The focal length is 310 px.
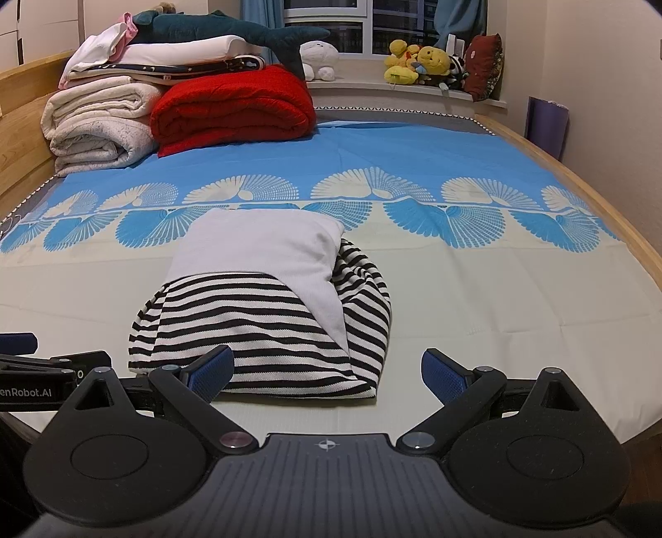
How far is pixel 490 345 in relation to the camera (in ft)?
1.136

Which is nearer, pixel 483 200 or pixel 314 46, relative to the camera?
pixel 483 200

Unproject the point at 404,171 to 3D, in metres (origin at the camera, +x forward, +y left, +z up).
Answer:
(0.752, -0.193, 0.279)

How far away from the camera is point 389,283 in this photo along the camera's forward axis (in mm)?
429

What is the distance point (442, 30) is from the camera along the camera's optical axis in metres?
1.366

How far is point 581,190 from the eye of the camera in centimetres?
66.7

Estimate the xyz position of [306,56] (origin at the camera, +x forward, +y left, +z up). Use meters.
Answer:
(1.199, 0.113, 1.068)

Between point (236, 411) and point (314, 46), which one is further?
point (314, 46)

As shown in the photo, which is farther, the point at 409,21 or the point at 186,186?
the point at 409,21

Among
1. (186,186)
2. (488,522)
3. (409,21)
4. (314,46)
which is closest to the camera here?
(488,522)

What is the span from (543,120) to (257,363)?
1503mm

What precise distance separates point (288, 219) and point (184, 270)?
6.12 inches

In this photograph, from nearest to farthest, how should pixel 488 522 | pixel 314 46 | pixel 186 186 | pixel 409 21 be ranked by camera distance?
1. pixel 488 522
2. pixel 186 186
3. pixel 314 46
4. pixel 409 21

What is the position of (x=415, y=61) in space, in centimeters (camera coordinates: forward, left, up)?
(123.2, -43.2, 109.5)

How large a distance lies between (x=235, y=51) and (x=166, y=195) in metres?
0.604

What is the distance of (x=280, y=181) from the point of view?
716mm

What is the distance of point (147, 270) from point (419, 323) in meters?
0.445

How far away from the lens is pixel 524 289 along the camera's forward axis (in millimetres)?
418

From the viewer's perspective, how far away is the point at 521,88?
1.093 meters

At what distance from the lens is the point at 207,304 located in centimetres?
31.2

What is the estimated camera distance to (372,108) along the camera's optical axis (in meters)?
1.322

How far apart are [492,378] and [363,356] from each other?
25.1 centimetres

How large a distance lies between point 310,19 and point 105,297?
7.242ft
